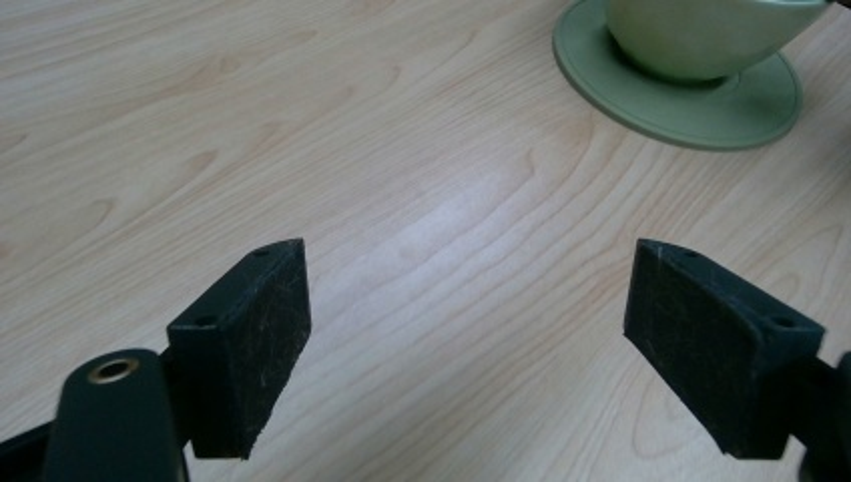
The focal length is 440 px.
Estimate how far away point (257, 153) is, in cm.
21.9
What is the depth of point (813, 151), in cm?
25.2
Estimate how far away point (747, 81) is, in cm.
27.3
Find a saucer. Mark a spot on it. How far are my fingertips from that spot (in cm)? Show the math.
Where the fingertips would meet: pixel (465, 266), depth ≈ 11.2 cm
Saucer: pixel (727, 115), depth ≈ 25.5 cm
Forward = object depth − fingertip depth = 25.5 − 11.2 = 14.3 cm
Right of the fingertips ≈ 16.9 cm
Down from the fingertips ≈ -8.1 cm
Total distance = √(forward² + right² + down²) = √(14.3² + 16.9² + (-8.1)²) = 23.6 cm
